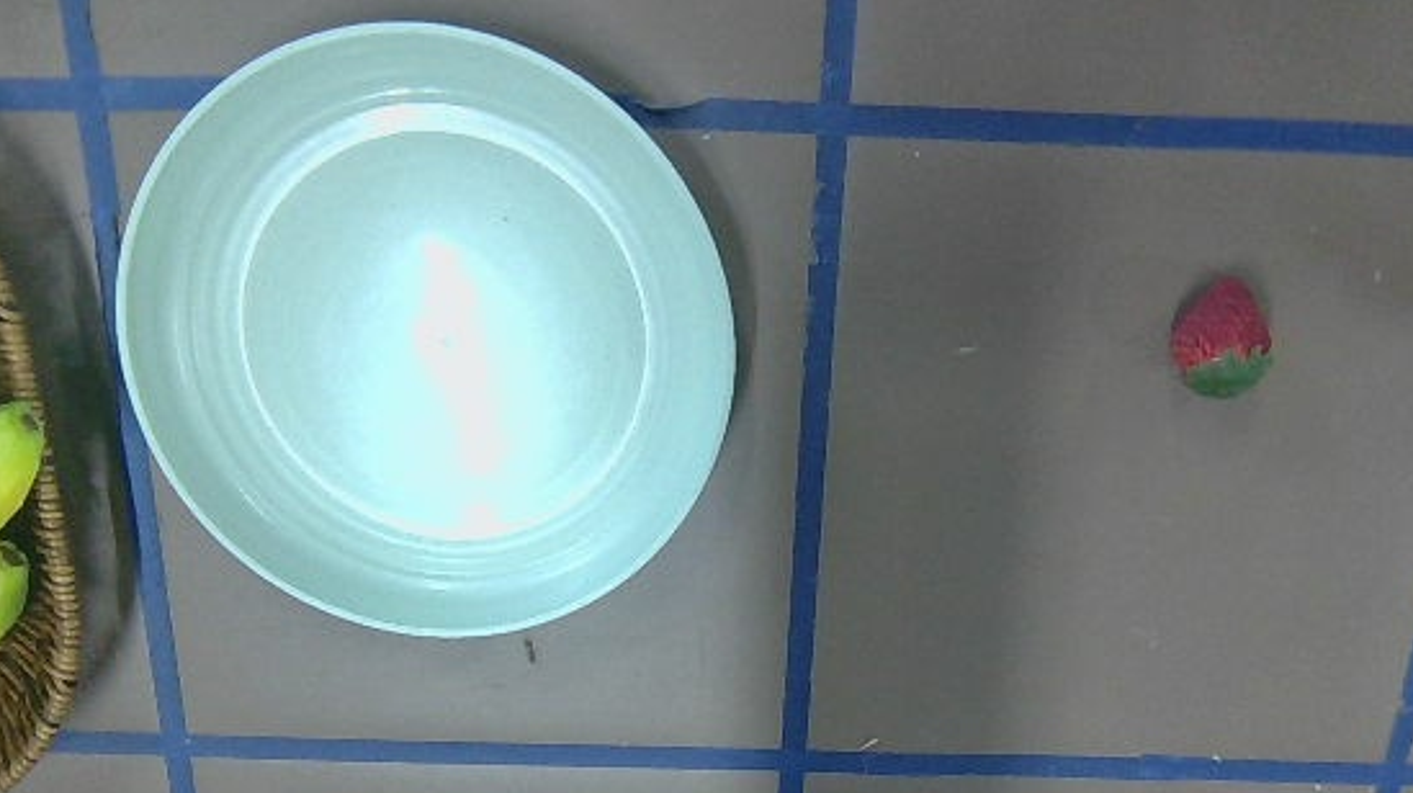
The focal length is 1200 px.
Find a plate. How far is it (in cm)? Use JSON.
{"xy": [428, 323], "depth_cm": 40.2}
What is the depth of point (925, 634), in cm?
45.3
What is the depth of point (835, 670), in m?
0.46
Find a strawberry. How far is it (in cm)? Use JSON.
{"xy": [1223, 335], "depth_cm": 38.9}
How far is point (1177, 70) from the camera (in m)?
0.39
